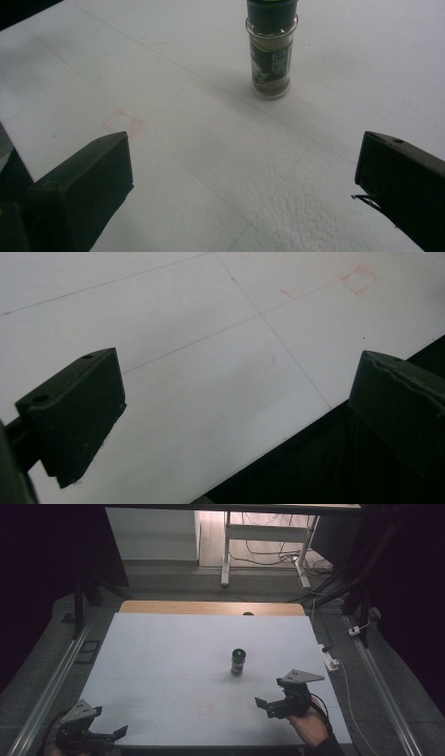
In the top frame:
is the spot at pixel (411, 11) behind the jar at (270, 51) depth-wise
yes

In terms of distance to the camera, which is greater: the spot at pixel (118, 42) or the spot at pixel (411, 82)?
spot at pixel (118, 42)

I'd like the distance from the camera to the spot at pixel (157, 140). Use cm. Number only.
23.4

